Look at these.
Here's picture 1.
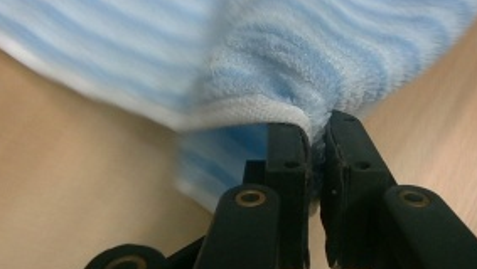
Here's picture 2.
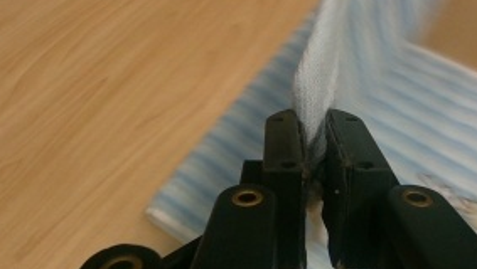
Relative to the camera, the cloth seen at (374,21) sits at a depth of 17.6 centimetres.
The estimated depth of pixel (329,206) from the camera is 8.9 centimetres.
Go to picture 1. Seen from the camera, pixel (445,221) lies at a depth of 6.2 centimetres.
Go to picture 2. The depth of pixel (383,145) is 27.3 centimetres.
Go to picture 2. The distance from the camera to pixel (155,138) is 29.5 centimetres.
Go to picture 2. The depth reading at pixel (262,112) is 30.0 centimetres.
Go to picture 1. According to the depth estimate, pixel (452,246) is 5.5 centimetres from the camera.
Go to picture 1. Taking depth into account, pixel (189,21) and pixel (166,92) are 4.2 centimetres apart.
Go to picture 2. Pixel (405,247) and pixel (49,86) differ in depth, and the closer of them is pixel (405,247).
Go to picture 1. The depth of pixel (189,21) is 19.9 centimetres.
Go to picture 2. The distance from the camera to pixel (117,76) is 33.0 centimetres.
